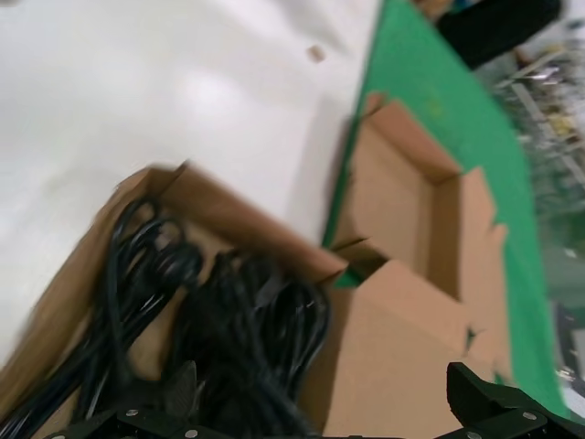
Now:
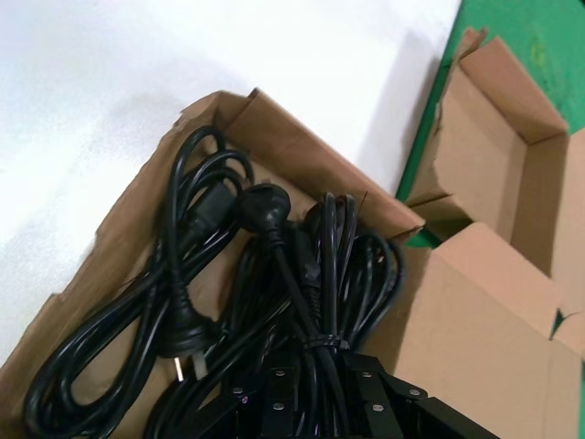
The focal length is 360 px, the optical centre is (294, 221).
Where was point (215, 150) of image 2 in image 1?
[151, 216]
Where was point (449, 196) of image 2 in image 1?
[367, 239]
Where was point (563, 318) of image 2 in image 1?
[474, 335]
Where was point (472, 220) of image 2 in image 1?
[387, 259]
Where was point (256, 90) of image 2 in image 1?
[186, 162]
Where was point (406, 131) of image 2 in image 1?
[326, 182]
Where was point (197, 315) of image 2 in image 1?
[137, 379]
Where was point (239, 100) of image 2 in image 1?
[171, 171]
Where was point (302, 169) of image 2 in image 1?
[233, 227]
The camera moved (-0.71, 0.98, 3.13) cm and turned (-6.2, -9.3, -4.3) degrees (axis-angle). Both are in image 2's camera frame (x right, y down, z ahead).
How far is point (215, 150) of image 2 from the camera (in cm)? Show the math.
Match in image 1: (151, 216)
Lens distortion: small
Corrected for the turn = (151, 216) rotated by (6.2, 9.3, 4.3) degrees = (216, 170)
Shift in y = 170 - 150 = 20 px
Pixels from centre = 170 - 221 = -51 px
Depth = (focal length * move down - pixels from centre * move ahead) / shift = (360 * 0.98 - (-51) * 3.13) / 20 = (352.8 - (-159.63)) / 20 = 512.43 / 20 = 25.6 cm
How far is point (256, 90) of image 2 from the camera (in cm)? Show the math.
Match in image 1: (186, 162)
Lens distortion: small
Corrected for the turn = (186, 162) rotated by (6.2, 9.3, 4.3) degrees = (251, 118)
Shift in y = 118 - 90 = 28 px
Pixels from centre = 118 - 221 = -103 px
Depth = (focal length * move down - pixels from centre * move ahead) / shift = (360 * 0.98 - (-103) * 3.13) / 28 = (352.8 - (-322.39)) / 28 = 675.19 / 28 = 24.1 cm
